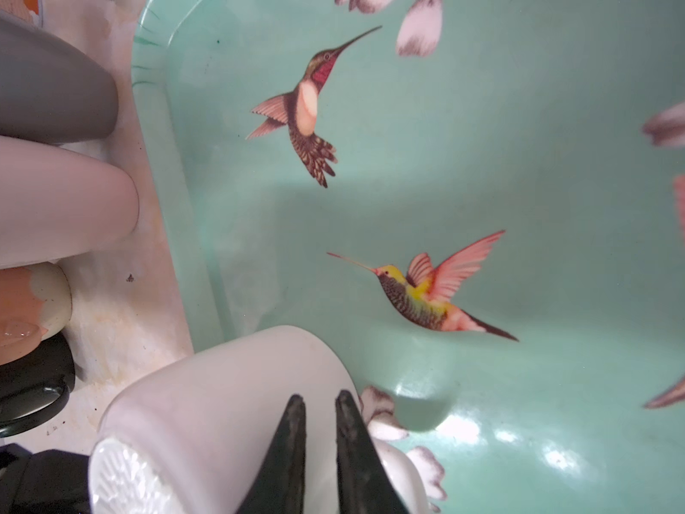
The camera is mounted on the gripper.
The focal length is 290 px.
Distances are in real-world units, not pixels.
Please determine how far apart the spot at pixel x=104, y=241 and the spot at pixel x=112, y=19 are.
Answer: 16.8 cm
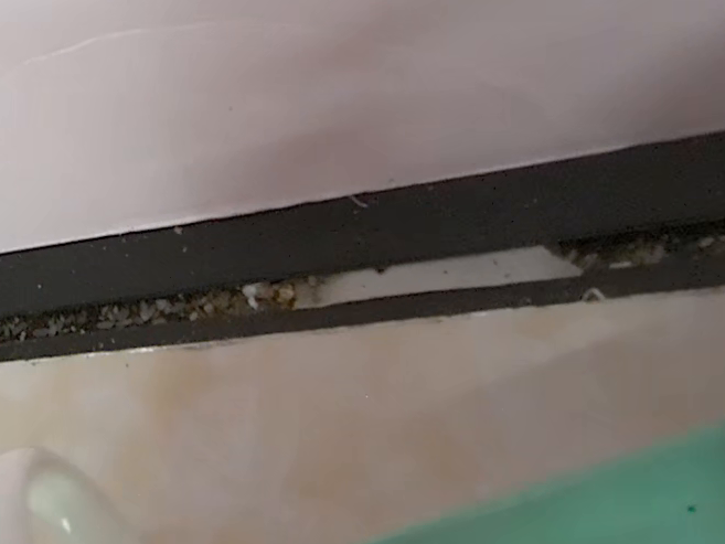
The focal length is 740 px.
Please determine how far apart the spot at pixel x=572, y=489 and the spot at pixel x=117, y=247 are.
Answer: 13.0 cm
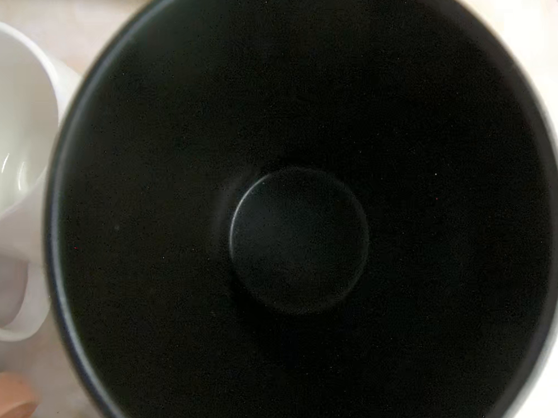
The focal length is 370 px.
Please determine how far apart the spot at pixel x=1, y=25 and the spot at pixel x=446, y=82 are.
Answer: 16.9 cm
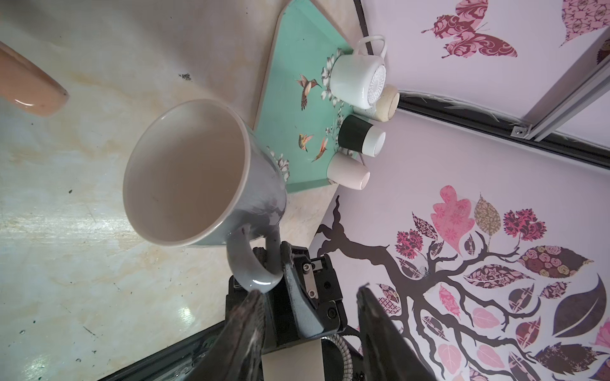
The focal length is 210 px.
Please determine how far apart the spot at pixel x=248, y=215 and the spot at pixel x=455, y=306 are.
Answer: 71.9 cm
